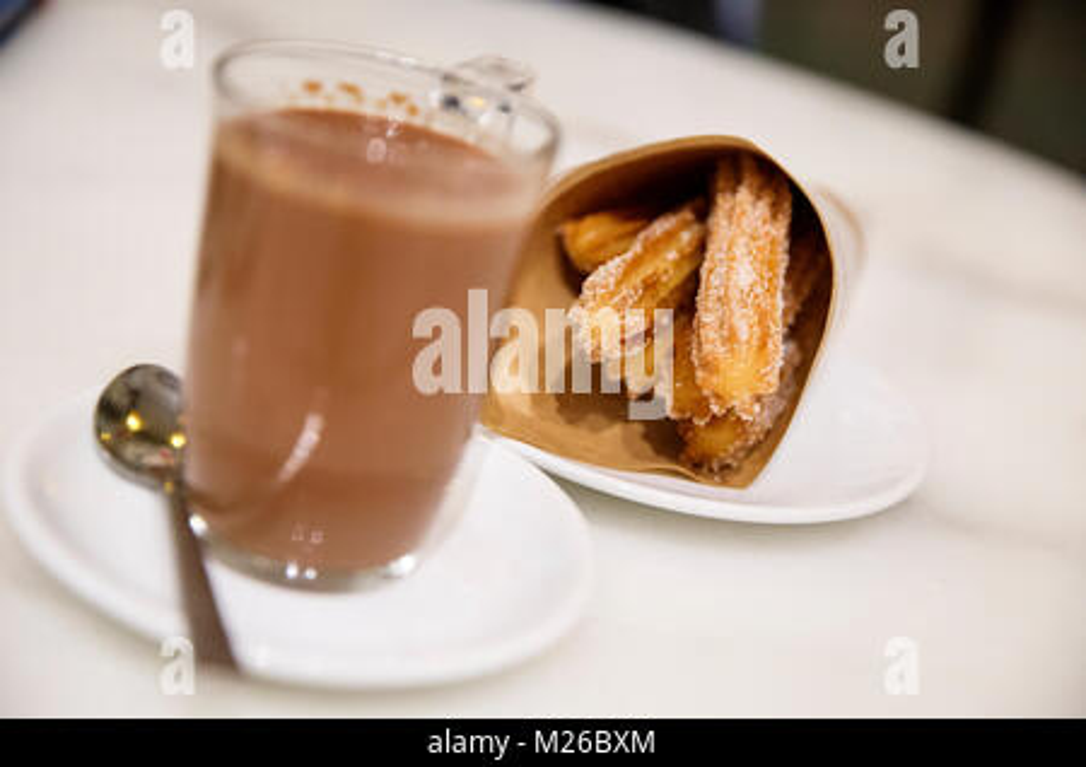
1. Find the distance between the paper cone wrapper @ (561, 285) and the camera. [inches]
approximately 20.7 in
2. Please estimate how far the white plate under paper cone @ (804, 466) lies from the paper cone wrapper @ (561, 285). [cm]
approximately 9.6 cm
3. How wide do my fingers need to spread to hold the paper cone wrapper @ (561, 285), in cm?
approximately 10.2 cm
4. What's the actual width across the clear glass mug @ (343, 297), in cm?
approximately 6.5 cm
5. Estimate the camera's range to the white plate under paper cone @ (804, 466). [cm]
approximately 47.7 cm
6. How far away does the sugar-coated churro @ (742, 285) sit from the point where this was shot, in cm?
approximately 46.3 cm
